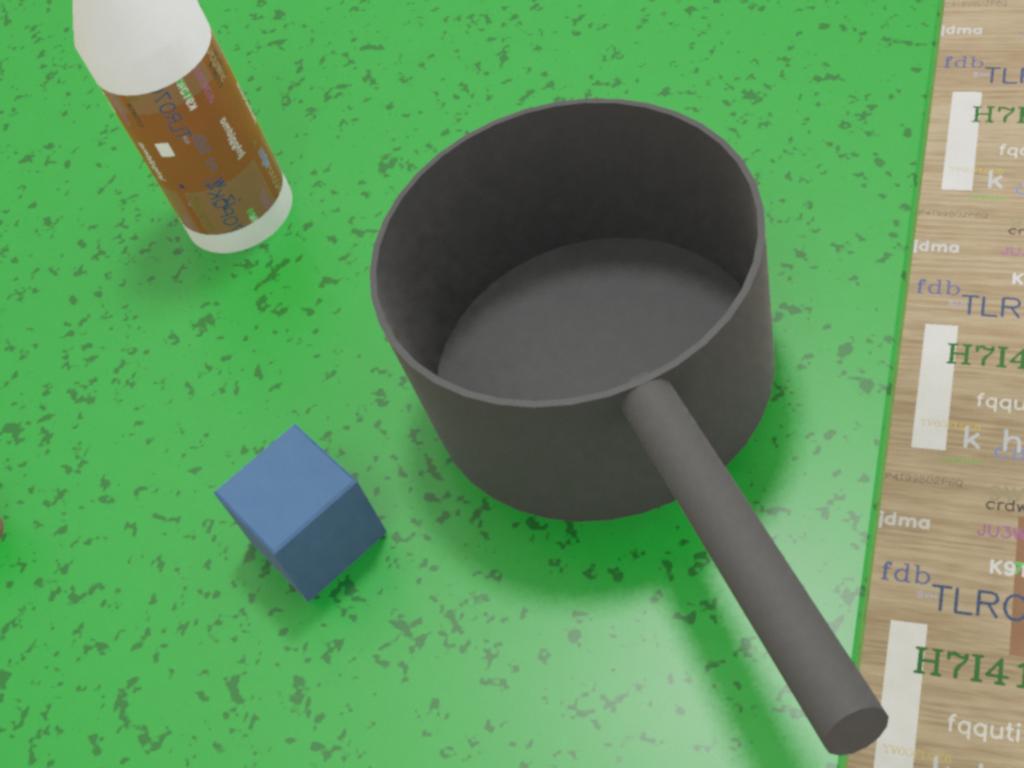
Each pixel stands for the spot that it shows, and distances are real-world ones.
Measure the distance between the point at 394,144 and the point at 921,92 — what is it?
0.937 ft

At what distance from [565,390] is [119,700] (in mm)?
245

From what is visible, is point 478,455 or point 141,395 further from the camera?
point 141,395

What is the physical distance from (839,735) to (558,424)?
0.179 meters

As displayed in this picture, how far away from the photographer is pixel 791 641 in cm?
44.7

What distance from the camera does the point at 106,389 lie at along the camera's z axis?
735 millimetres

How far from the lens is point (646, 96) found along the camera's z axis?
30.43 inches

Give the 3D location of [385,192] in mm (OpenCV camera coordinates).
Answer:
(-69, -105, 774)

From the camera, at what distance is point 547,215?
2.293 feet

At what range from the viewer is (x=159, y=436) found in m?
0.709

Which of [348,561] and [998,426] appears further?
[998,426]

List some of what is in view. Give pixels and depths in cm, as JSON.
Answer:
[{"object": "pot", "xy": [595, 302], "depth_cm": 69.2}]

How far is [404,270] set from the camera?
0.645m

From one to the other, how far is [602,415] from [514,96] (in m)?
0.299

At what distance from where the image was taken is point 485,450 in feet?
1.962

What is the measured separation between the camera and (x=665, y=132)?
2.093 feet

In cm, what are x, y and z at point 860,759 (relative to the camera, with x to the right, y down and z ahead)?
(29.6, 31.9, 120.1)

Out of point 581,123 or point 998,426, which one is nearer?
point 581,123
